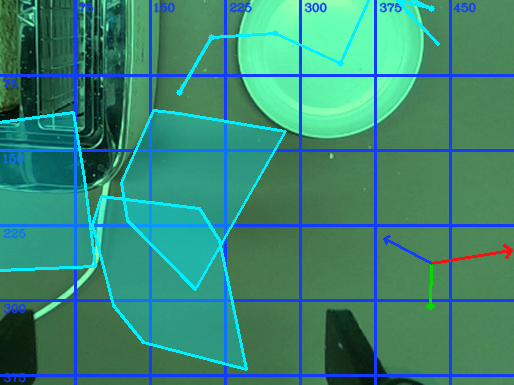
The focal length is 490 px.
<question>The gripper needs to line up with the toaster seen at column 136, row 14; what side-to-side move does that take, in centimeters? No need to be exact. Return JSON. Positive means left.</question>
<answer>{"left_cm": 5}</answer>
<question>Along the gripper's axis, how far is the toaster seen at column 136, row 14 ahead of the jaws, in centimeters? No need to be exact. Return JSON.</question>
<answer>{"result_cm": 23}</answer>
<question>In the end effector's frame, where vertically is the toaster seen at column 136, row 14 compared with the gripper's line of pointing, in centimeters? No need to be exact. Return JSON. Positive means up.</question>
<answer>{"up_cm": 14}</answer>
